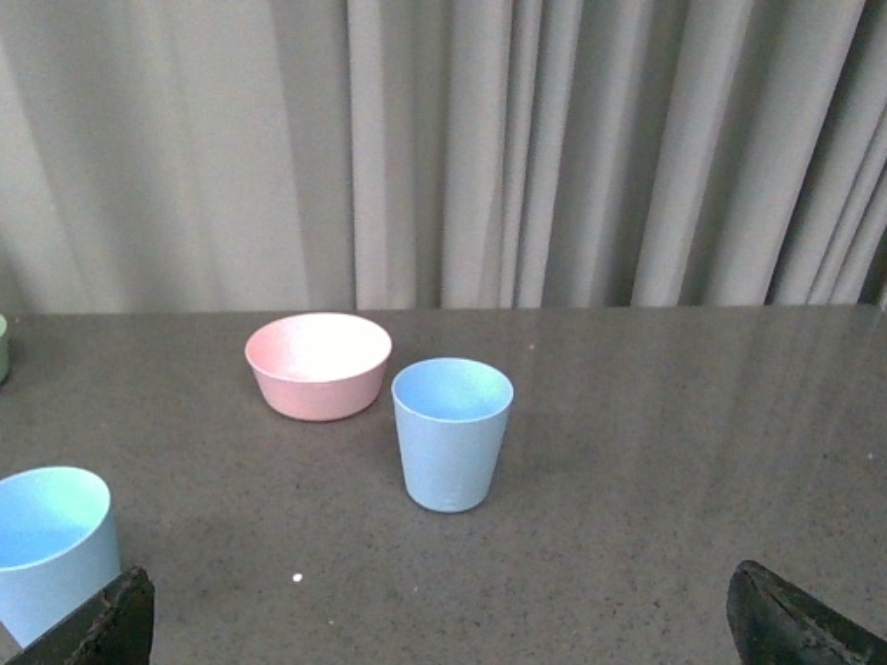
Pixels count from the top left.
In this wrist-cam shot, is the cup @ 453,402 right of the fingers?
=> yep
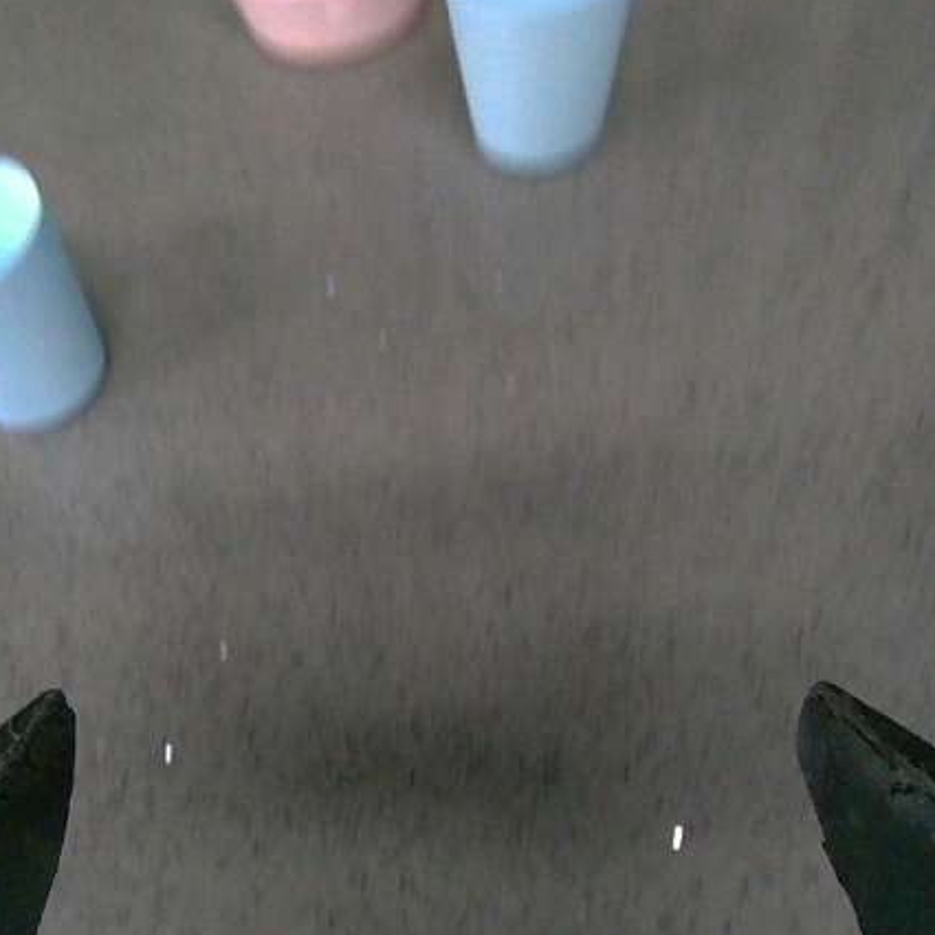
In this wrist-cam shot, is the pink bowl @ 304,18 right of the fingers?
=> nope
